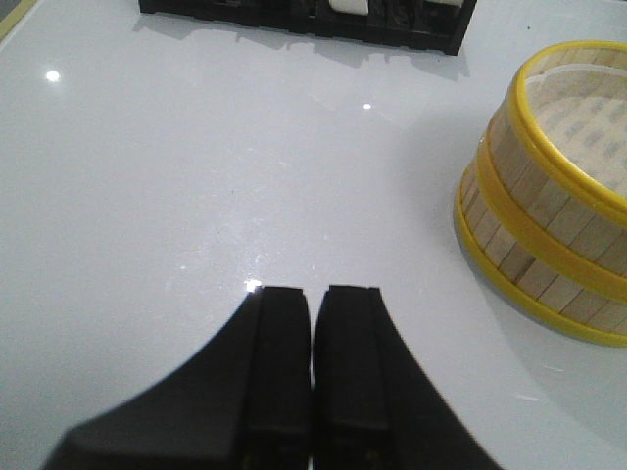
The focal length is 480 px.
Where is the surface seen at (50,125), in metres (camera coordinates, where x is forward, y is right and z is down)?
(0.451, -0.246, -0.081)

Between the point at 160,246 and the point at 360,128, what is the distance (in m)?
0.24

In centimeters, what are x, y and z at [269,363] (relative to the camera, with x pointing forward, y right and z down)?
(8.5, -0.8, 2.7)

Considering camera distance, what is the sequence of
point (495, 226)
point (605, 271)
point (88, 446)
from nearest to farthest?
point (88, 446), point (605, 271), point (495, 226)

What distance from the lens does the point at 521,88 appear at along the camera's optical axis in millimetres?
339

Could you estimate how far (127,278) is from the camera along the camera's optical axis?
0.36 m

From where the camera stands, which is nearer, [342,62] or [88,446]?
[88,446]

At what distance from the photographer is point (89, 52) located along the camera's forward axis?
53.3 cm

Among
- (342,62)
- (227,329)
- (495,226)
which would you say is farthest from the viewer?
(342,62)

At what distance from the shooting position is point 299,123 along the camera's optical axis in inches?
19.42

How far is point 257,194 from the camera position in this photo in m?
0.42

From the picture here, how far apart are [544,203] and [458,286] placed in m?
0.10

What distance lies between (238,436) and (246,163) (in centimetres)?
39.3

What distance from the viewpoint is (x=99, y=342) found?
1.062 ft

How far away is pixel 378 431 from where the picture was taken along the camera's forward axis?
0.234ft

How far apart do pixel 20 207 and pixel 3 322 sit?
0.341ft

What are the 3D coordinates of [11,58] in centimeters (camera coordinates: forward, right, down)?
(51.1, -32.0, -16.4)

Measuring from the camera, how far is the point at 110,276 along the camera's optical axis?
35.7 cm

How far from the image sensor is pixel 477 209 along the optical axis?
390 millimetres

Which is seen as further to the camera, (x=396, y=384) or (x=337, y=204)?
(x=337, y=204)

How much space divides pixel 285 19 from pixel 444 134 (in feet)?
0.81

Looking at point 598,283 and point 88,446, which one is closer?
point 88,446

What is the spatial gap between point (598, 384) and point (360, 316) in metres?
0.33
